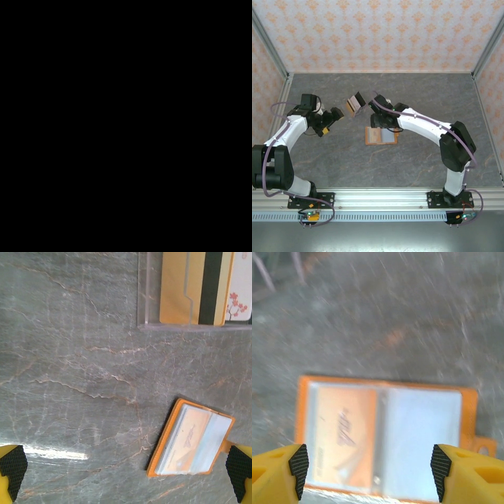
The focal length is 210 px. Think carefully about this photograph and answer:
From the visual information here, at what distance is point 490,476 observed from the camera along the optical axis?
72 mm

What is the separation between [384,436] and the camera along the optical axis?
0.588ft

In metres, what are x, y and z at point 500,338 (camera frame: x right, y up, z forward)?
(0.105, 0.034, 0.181)

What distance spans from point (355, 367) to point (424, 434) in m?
0.085

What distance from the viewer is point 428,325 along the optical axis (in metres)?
0.187

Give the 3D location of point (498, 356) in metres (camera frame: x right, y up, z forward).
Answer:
(0.104, 0.019, 0.181)

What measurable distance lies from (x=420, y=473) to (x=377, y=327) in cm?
13.4

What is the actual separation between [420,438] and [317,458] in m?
0.094

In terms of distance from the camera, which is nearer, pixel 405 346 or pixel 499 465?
pixel 499 465

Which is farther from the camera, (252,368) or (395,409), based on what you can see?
(252,368)

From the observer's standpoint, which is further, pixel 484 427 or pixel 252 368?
pixel 252 368

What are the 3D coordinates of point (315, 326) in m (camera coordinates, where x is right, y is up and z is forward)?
(-0.061, 0.050, 0.197)

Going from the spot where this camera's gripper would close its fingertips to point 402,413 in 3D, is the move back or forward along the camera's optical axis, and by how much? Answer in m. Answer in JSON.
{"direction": "forward", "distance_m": 0.085}

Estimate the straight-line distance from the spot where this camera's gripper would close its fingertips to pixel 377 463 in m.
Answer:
0.094

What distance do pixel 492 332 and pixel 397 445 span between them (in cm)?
12.8

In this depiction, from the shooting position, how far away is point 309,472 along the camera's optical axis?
0.185 meters

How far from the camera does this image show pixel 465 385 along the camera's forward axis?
0.183m

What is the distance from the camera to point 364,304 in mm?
193

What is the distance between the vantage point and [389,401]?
18.0 centimetres

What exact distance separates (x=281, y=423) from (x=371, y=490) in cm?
10.7

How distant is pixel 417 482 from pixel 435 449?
0.103 meters

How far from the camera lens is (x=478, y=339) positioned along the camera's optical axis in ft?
0.599

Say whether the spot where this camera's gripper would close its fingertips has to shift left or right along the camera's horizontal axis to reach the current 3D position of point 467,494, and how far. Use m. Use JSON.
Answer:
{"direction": "right", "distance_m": 0.031}

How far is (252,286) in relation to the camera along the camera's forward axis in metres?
0.205

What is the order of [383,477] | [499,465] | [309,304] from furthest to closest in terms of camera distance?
[309,304], [383,477], [499,465]

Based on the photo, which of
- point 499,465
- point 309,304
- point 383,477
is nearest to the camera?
point 499,465

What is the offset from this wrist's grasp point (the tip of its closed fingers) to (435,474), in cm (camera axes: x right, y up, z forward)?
(2.9, -0.8, -0.3)
